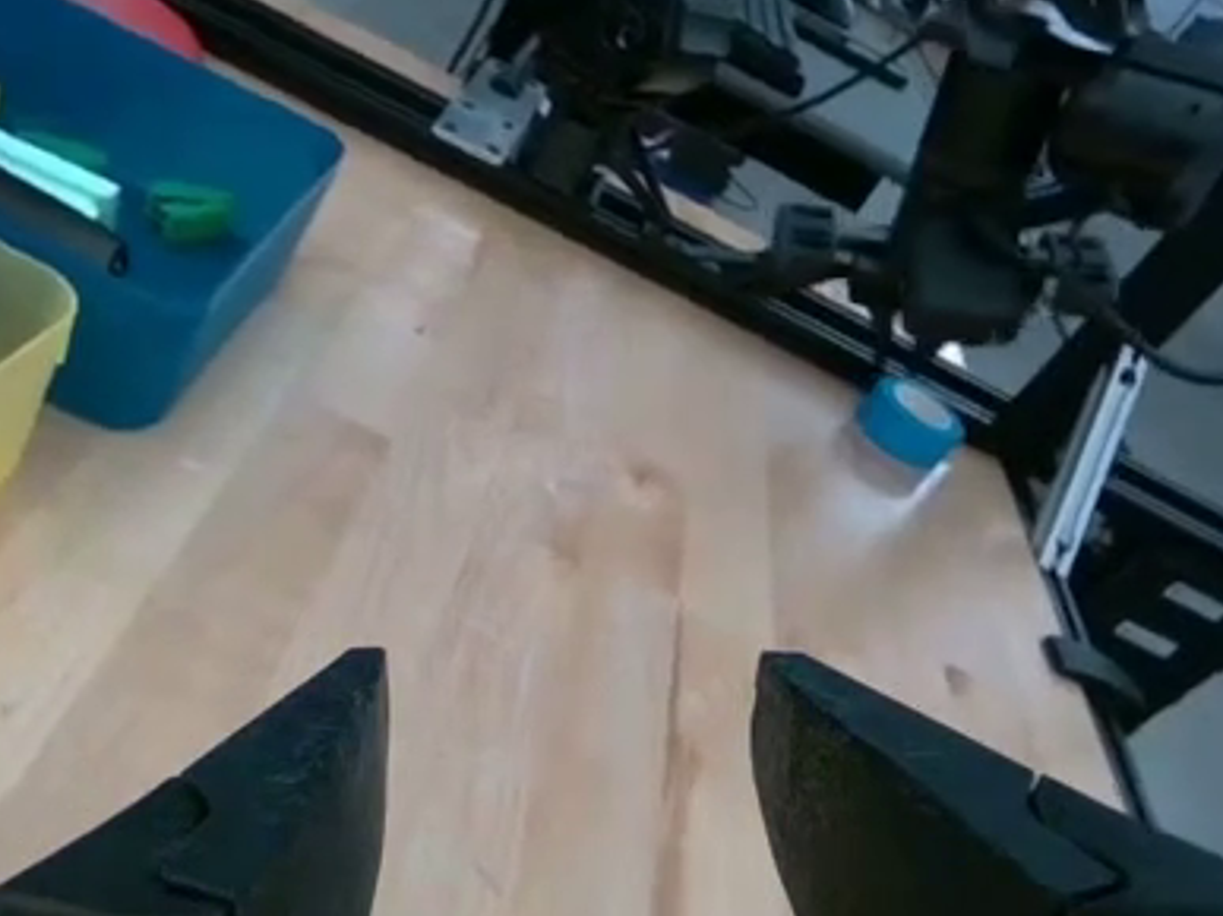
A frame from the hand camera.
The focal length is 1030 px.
> Would rotating the camera to the right push the blue tape roll further from the centre of view?
no
> Relative to the blue tape roll, is steering to the left a move toward or away from it?
away from
